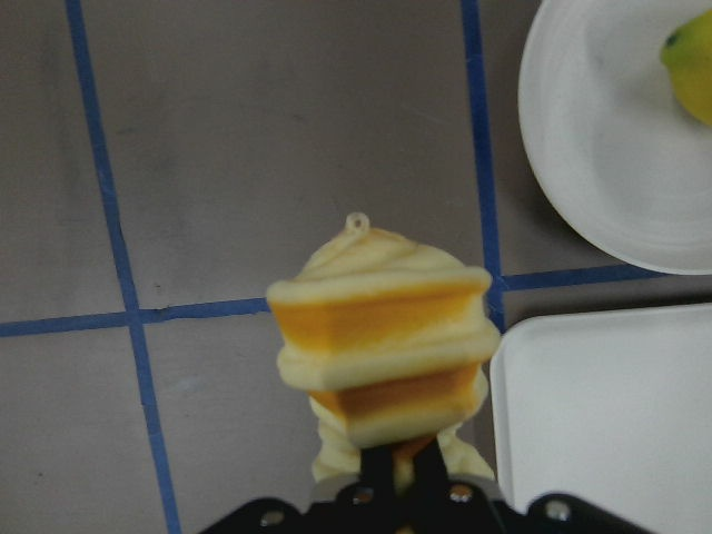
Estimate the real-world distance between the point at (89,172) and the point at (218,88). Give it in millimetres. A rough figure will do. Answer in JSON.
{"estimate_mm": 101}
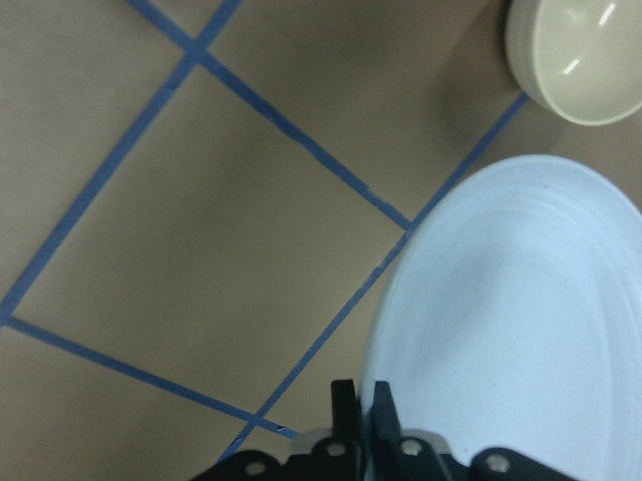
Estimate the real-world distance between the point at (507,210) and the point at (58,366). Give it in millimetres. A rough figure will do. Answer in JSON.
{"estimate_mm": 346}
